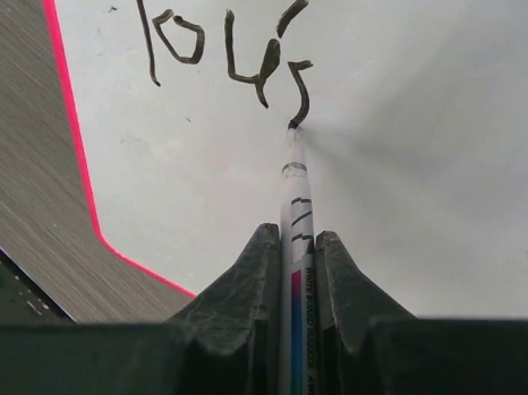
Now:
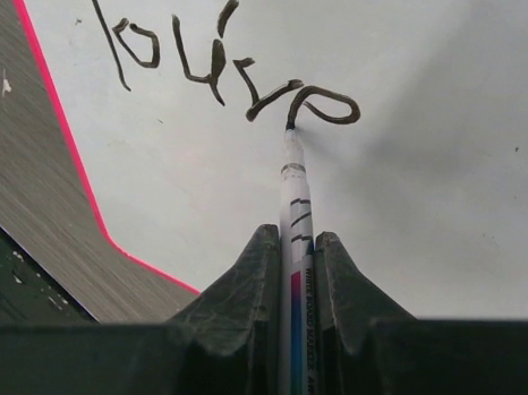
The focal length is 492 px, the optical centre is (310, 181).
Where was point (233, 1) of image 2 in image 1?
[303, 1]
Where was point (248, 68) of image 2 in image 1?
[304, 71]
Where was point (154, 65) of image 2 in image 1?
[194, 60]
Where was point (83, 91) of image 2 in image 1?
[103, 84]
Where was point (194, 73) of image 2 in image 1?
[239, 72]
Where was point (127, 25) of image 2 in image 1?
[171, 17]
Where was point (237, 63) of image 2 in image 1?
[292, 65]
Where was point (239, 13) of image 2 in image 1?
[305, 11]
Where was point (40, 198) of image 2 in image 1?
[22, 196]
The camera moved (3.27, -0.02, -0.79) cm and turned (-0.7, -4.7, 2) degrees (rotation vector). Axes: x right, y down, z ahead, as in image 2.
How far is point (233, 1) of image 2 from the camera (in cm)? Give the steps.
Match in image 1: (303, 1)
Lens distortion: small
With the camera's turn undone = (303, 1) rotated by (0.7, 4.7, -2) degrees = (337, -7)
Shift in x = 337 − 233 = 104 px
Pixels from centre = 337 − 310 = 27 px
Depth = (focal length × move right − pixels from centre × move ahead) / shift = (492 × 3.27 − 27 × (-0.79)) / 104 = (1608.84 − (-21.33)) / 104 = 1630.17 / 104 = 15.7 cm
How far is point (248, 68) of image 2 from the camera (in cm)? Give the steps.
Match in image 1: (304, 71)
Lens distortion: small
With the camera's turn undone = (304, 71) rotated by (0.7, 4.7, -2) degrees = (340, 64)
Shift in x = 340 − 248 = 92 px
Pixels from centre = 340 − 310 = 30 px
Depth = (focal length × move right − pixels from centre × move ahead) / shift = (492 × 3.27 − 30 × (-0.79)) / 92 = (1608.84 − (-23.7)) / 92 = 1632.54 / 92 = 17.7 cm
